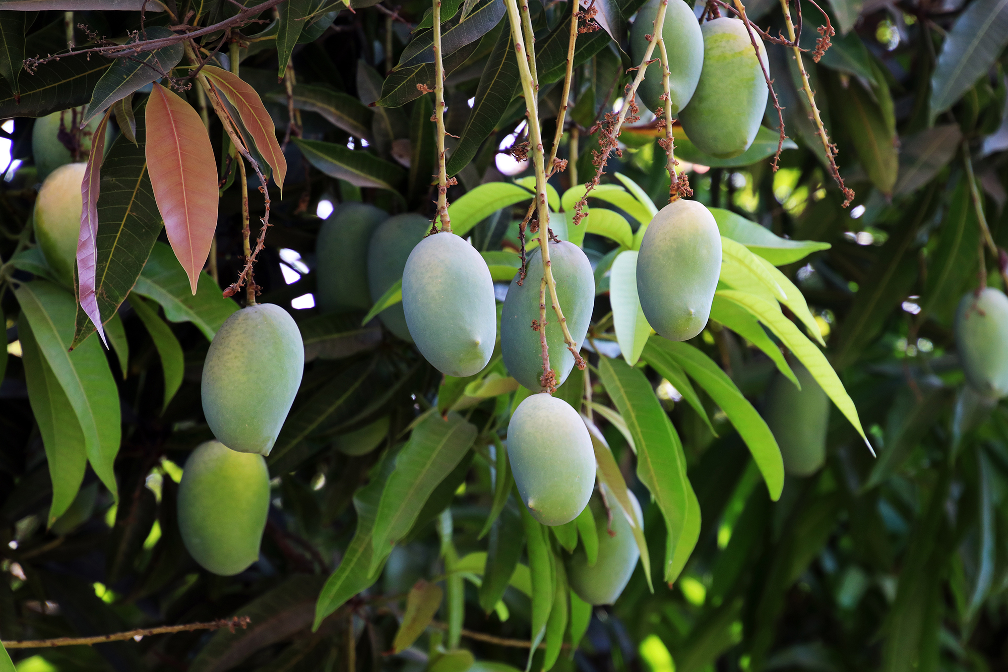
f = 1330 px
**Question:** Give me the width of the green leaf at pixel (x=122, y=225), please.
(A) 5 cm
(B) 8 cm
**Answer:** (A)

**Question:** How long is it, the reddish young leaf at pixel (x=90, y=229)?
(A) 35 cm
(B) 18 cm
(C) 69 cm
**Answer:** (B)

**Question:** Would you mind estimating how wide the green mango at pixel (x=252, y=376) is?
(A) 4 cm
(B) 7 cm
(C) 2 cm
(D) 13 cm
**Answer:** (B)

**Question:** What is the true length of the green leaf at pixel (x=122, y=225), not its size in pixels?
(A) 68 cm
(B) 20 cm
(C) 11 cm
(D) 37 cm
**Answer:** (B)

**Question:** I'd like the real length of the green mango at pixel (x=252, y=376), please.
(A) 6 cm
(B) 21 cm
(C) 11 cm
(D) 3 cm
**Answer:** (C)

